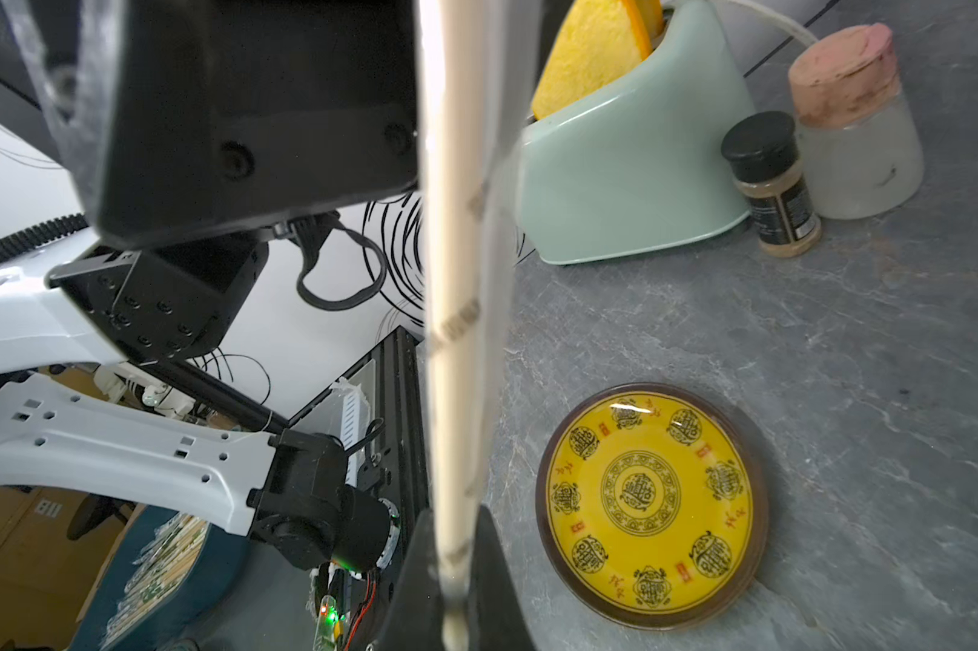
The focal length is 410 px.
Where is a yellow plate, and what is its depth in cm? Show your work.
Position in the image: (651, 490)
Opposite edges: (536, 506), (766, 506)
Apparent span = 766 − 536 = 230 px
Real span ≈ 14.6 cm
Distance = focal length × real span / apparent span = 410 × 14.6 / 230 = 26.0 cm
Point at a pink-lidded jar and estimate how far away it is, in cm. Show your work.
Position in the image: (861, 150)
Opposite edges: (830, 35), (877, 213)
Apparent span = √((877 − 830)² + (213 − 35)²) = 184 px
Real span ≈ 12.0 cm
Distance = focal length × real span / apparent span = 410 × 12.0 / 184 = 26.7 cm
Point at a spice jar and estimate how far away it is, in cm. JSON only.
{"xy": [760, 150], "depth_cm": 26.3}
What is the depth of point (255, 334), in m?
0.649
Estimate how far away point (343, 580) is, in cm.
40.3
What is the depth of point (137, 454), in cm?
30.0
